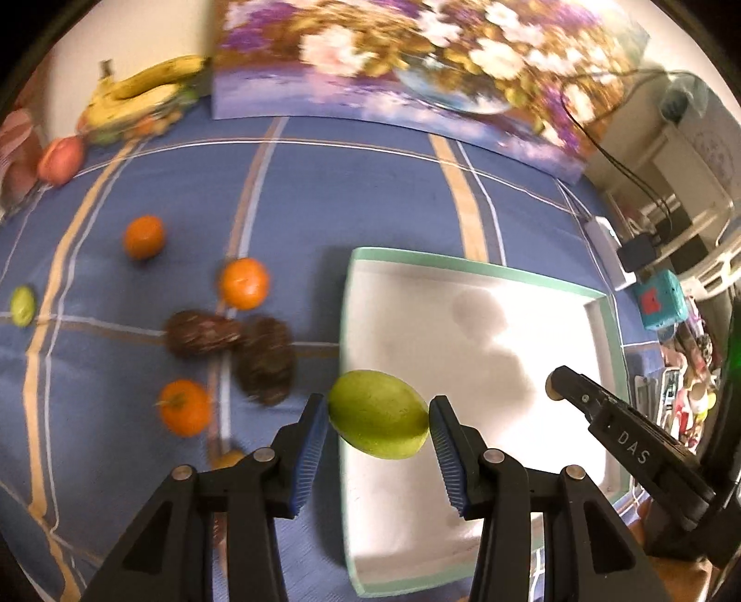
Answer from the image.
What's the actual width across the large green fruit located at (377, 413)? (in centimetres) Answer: 4.7
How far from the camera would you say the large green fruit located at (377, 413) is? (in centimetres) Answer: 11.0
